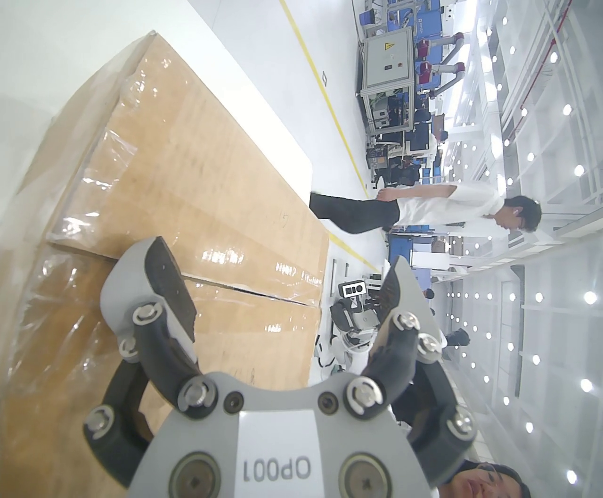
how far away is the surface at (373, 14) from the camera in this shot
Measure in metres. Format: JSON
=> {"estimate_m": 4.11}
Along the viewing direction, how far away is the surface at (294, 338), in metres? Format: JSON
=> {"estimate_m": 0.24}
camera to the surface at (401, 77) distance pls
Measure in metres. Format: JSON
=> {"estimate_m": 3.54}
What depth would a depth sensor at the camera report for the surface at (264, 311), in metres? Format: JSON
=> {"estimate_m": 0.19}
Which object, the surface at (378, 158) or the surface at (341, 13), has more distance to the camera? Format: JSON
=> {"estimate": "surface at (378, 158)"}
